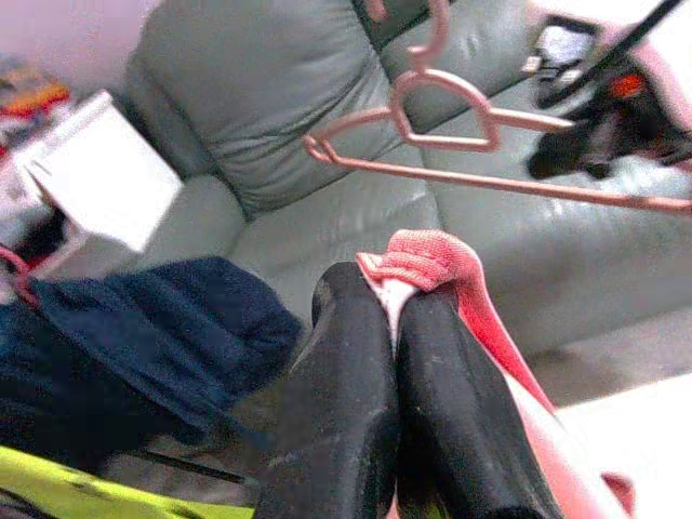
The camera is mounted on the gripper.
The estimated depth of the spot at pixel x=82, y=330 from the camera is 18.5 inches.
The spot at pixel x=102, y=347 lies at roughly 18.7 inches from the camera.
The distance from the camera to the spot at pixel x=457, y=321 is 2.9 inches.
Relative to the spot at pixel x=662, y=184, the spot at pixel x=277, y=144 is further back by 20.0 inches.
